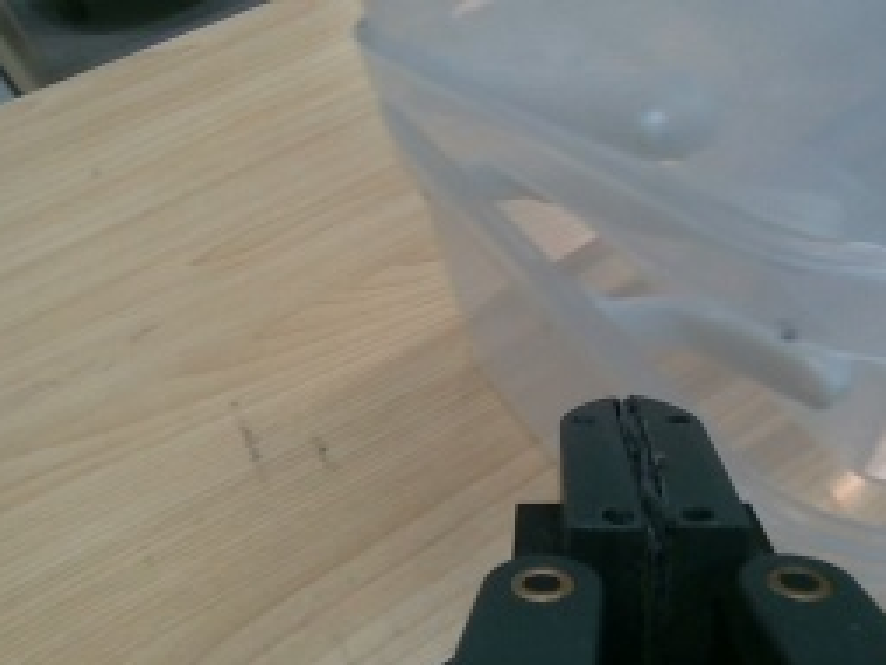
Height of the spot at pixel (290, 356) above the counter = 0 millimeters.
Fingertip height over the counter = 117 millimeters.
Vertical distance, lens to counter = 217 millimeters.
